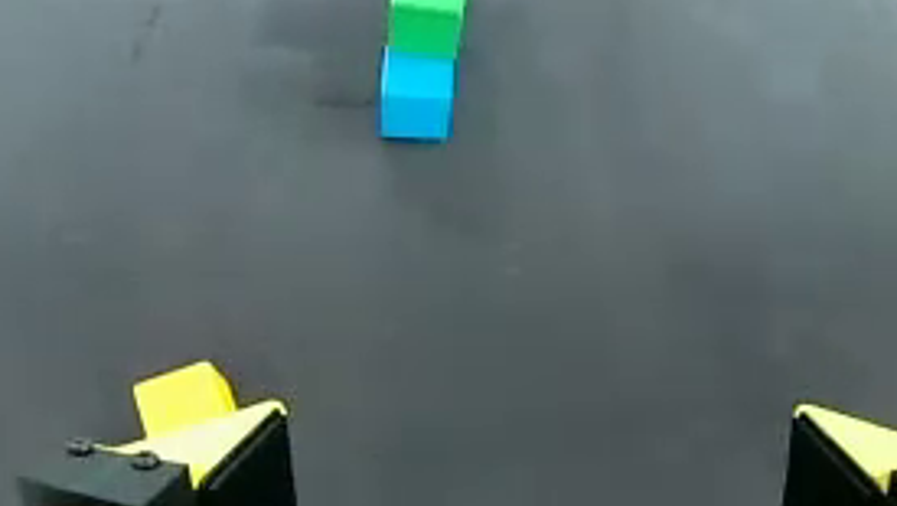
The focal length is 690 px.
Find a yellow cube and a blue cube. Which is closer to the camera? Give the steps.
Yellow cube: pixel (184, 396), depth ≈ 19.9 cm
Blue cube: pixel (415, 83), depth ≈ 29.0 cm
Compare the depths: 19.9 < 29.0
Answer: yellow cube
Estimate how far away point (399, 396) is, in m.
0.24
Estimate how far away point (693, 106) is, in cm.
35.0
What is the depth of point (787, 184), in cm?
33.1
